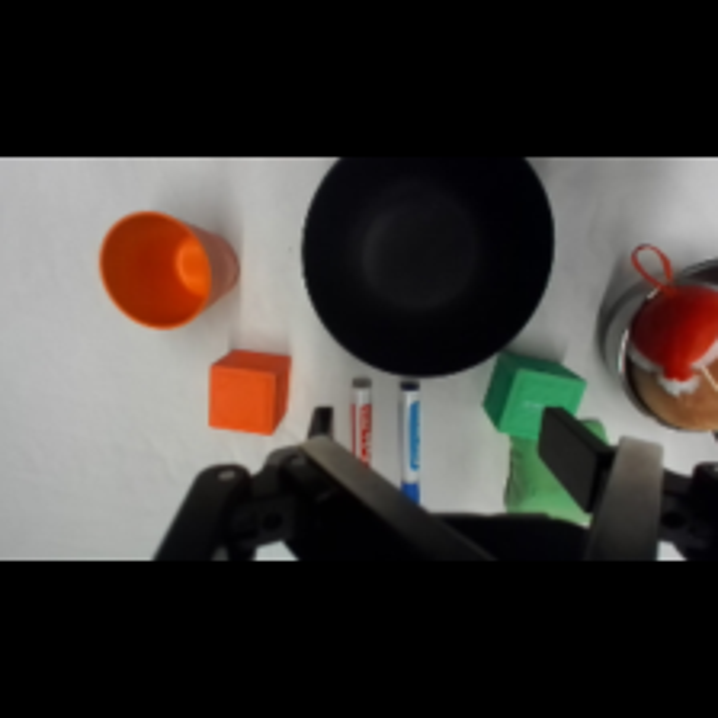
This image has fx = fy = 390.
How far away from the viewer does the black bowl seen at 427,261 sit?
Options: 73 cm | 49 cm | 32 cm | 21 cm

32 cm

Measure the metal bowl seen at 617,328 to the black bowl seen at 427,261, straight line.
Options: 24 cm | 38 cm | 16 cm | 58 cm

16 cm

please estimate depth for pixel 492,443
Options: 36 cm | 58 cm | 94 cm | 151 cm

36 cm

